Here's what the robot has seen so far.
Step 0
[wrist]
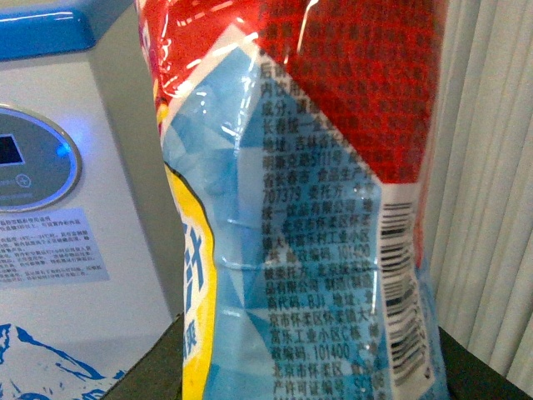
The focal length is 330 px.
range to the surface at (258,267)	61 mm
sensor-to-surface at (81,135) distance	231 mm
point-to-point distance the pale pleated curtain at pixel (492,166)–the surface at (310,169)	456 mm
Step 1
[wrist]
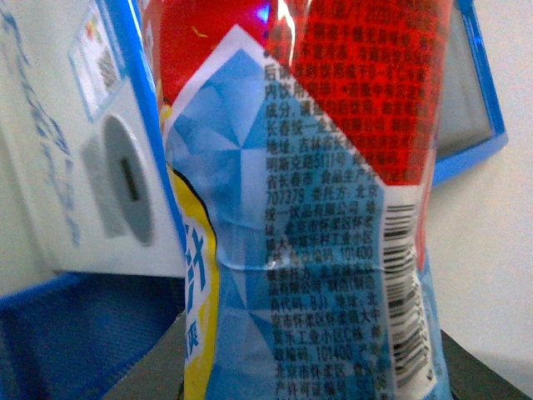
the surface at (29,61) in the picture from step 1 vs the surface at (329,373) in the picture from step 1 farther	the surface at (29,61) in the picture from step 1
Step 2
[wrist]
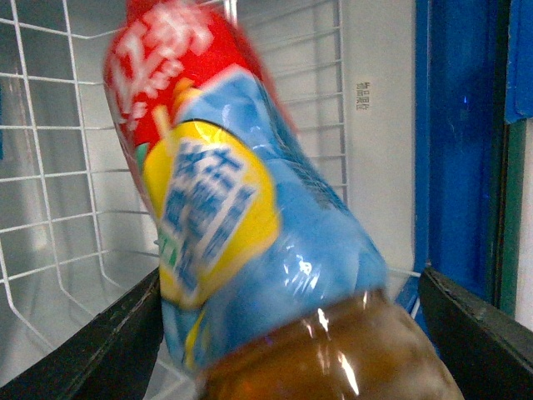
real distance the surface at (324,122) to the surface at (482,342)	408 mm
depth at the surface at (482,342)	74 mm
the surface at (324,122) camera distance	455 mm
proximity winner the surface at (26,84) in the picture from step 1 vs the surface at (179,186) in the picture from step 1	the surface at (179,186) in the picture from step 1
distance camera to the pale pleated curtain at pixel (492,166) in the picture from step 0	419 mm
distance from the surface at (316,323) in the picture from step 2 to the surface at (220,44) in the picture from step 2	75 mm
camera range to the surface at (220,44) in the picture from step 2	90 mm
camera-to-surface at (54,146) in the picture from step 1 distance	426 mm
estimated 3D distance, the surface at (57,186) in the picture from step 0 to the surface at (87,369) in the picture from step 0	215 mm
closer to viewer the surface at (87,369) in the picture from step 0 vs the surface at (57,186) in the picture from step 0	the surface at (57,186) in the picture from step 0
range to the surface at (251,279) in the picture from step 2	69 mm
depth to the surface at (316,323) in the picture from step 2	65 mm
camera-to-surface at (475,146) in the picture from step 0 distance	447 mm
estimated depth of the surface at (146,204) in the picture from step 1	287 mm
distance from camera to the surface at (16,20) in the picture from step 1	415 mm
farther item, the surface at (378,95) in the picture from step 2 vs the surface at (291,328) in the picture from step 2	the surface at (378,95) in the picture from step 2
